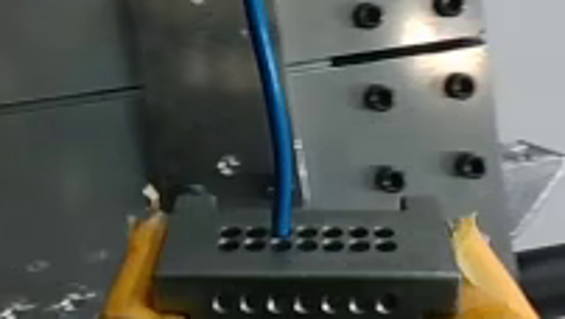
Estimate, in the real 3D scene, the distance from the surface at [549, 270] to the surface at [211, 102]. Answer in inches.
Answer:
6.5 inches
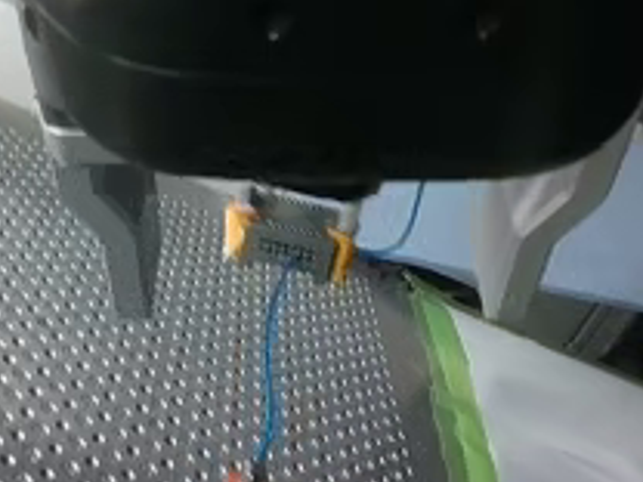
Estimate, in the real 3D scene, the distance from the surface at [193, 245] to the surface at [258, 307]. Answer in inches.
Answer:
3.3 inches
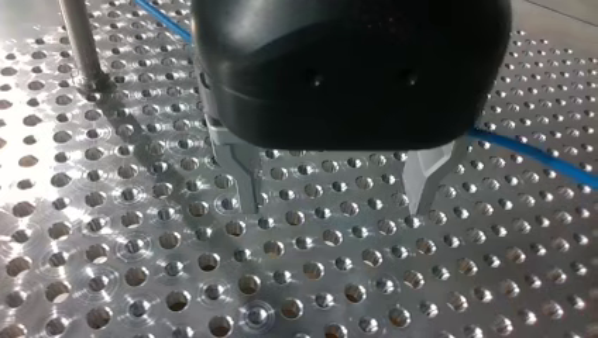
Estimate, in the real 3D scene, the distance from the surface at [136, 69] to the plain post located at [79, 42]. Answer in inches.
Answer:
1.6 inches
